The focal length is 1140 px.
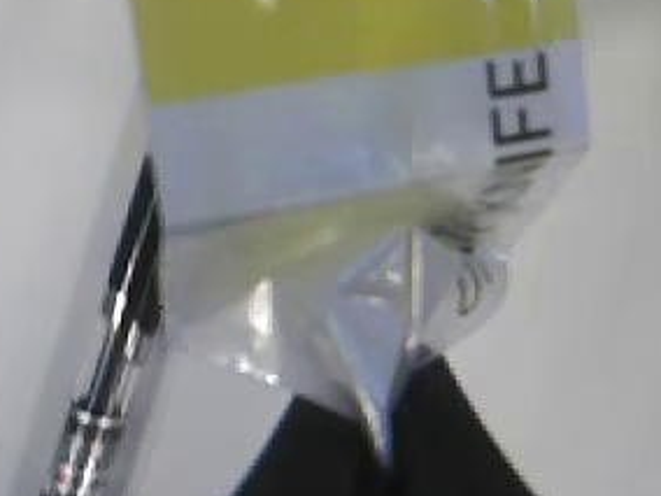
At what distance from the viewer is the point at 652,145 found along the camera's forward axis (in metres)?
0.22

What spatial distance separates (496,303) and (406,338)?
10.9 cm

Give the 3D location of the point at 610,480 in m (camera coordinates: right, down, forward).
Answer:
(0.056, 0.046, 0.233)

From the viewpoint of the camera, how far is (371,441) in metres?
0.10

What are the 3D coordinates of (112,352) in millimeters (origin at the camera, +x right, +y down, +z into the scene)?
(-41, 20, 222)

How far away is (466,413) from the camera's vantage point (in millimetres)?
102

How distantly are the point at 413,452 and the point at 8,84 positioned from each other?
15.1cm

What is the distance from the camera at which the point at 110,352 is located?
222mm

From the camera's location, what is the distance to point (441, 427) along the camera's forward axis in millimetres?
99

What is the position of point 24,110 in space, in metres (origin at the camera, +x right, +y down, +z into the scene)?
(-0.059, -0.027, 0.222)

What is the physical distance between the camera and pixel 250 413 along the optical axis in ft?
0.76

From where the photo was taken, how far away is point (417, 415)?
0.10 m

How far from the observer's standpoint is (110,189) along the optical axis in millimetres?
224

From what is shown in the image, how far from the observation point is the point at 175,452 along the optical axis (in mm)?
235
